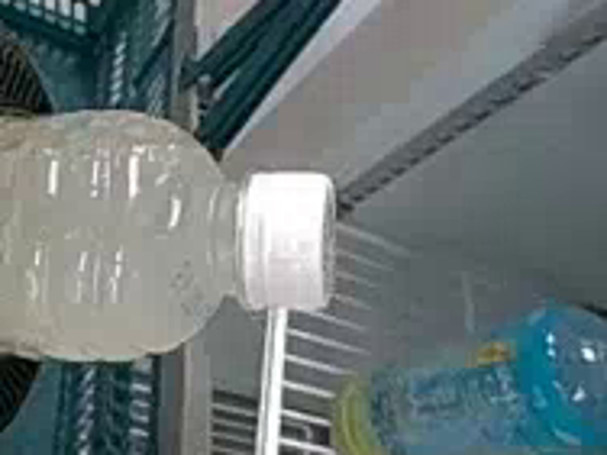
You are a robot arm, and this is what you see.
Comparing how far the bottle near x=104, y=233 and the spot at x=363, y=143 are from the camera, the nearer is the bottle near x=104, y=233.
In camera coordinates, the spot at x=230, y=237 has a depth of 14.9 cm.
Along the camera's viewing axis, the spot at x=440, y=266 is 55.4 cm out.
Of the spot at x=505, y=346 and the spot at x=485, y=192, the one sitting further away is the spot at x=485, y=192.
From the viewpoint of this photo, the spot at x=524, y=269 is 55.6 cm away.
